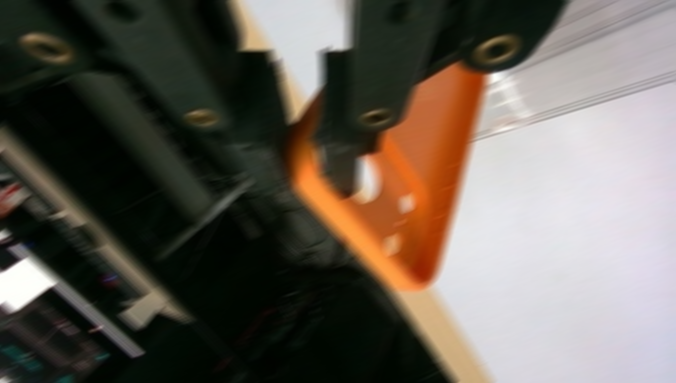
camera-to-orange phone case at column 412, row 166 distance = 144 mm
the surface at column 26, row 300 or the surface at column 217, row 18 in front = The surface at column 217, row 18
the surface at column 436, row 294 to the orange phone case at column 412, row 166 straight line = 355 mm
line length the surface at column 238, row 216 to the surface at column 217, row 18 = 1940 mm
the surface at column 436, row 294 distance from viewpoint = 453 mm
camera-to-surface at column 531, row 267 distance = 313 mm
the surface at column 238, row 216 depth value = 1923 mm
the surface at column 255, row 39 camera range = 347 mm
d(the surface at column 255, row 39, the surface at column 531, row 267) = 342 mm
